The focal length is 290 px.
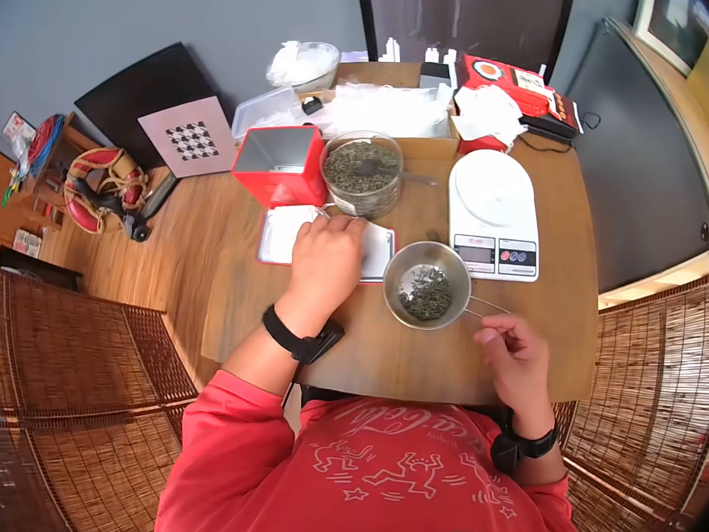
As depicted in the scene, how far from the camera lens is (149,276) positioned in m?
1.301

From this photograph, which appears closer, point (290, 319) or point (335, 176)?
point (290, 319)

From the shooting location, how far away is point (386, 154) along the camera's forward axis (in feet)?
1.399

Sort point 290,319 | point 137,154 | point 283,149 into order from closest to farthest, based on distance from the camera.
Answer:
1. point 290,319
2. point 283,149
3. point 137,154

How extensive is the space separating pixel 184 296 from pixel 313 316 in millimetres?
1234

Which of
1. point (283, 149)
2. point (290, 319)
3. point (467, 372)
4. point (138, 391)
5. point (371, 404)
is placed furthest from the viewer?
point (138, 391)

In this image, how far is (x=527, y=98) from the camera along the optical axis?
0.384 meters

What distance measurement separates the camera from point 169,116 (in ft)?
3.306

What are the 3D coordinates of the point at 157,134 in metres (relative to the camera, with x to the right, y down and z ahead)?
(-0.984, -0.658, 1.082)

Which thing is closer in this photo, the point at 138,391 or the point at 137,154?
the point at 138,391

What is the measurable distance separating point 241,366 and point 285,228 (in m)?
0.229

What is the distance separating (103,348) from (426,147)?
117.4 centimetres

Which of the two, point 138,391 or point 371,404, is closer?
point 371,404

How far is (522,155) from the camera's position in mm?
457

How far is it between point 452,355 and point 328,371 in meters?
0.187

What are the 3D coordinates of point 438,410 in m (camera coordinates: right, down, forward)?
(0.133, 0.225, 0.395)

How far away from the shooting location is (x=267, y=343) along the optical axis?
317 millimetres

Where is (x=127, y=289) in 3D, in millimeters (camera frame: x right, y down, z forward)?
(-1321, 150, 1298)

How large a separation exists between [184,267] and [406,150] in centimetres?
131.7

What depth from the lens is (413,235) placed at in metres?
0.449

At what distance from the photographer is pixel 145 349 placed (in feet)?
3.053

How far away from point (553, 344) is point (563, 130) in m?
0.418

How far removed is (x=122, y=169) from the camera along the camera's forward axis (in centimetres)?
132.3
